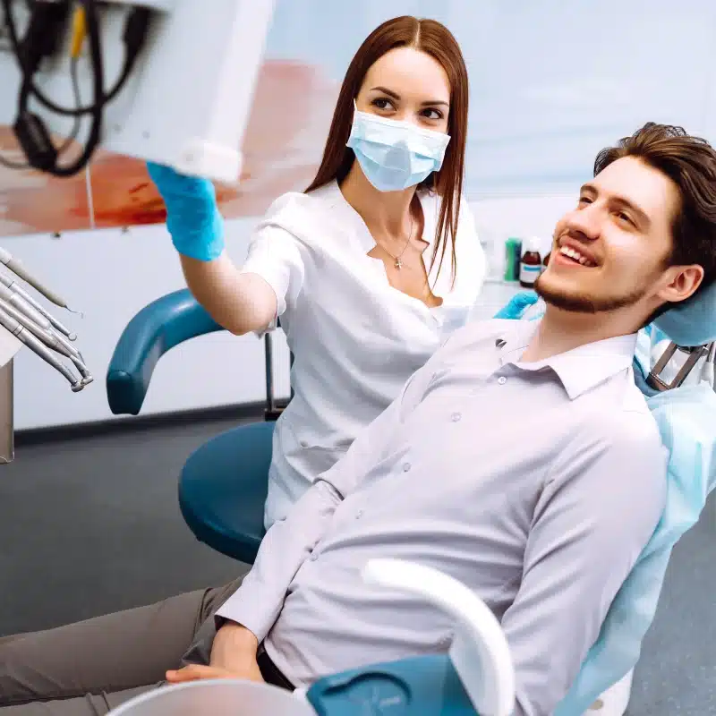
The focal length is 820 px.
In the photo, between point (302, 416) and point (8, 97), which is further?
point (302, 416)

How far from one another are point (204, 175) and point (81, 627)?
85 centimetres

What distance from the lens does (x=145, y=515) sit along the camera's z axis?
2.44 m

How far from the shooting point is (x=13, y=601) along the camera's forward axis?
2.06 metres

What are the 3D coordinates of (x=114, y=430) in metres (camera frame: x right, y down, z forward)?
(-0.85, 0.25, 2.88)

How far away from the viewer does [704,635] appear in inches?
77.9

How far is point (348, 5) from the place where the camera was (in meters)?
2.51

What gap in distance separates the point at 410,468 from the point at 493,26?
83.6 inches

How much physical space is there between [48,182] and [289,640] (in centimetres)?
184

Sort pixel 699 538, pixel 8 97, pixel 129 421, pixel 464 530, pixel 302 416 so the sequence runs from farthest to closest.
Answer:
pixel 129 421, pixel 699 538, pixel 302 416, pixel 464 530, pixel 8 97

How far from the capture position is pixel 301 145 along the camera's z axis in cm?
261

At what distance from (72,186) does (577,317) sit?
73.7 inches

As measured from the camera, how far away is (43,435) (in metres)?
2.78

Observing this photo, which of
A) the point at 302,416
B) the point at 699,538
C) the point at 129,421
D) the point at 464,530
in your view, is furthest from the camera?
the point at 129,421

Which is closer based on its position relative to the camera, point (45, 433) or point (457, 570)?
point (457, 570)

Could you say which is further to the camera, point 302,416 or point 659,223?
point 302,416

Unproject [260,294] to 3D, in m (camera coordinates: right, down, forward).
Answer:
(-0.13, -0.09, 1.15)

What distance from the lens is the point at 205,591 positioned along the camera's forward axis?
123cm

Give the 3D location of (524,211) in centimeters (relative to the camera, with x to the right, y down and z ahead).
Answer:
(61, -53, 300)

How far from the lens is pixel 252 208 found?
2664mm

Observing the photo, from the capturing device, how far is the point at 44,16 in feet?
1.66

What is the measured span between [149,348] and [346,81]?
57cm

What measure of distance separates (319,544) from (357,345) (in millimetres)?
393
